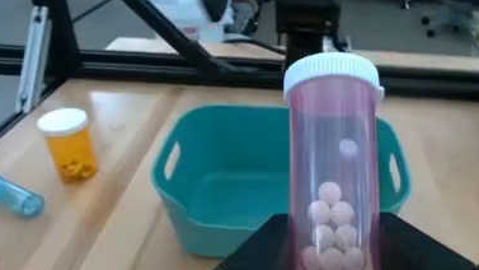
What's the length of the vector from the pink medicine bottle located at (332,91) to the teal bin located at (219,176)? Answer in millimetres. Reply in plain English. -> 347 mm
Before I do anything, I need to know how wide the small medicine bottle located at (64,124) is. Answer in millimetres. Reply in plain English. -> 42 mm or so.
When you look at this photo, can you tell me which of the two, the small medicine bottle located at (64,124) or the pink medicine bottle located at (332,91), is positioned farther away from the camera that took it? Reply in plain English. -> The more distant is the small medicine bottle.
